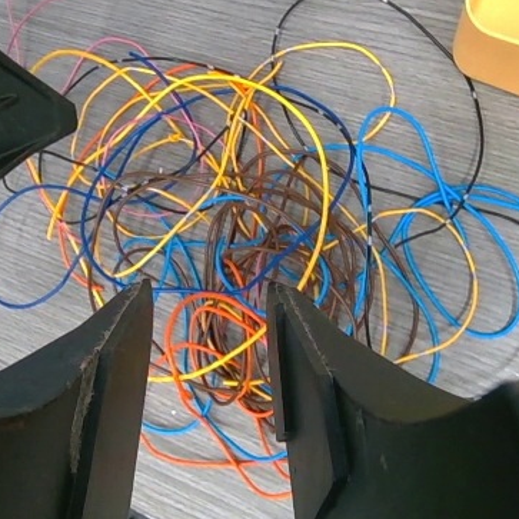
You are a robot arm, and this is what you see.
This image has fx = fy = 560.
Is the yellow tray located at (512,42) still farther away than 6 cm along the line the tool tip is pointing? Yes
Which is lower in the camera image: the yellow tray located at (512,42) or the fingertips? The fingertips
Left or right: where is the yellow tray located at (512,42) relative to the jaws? Right
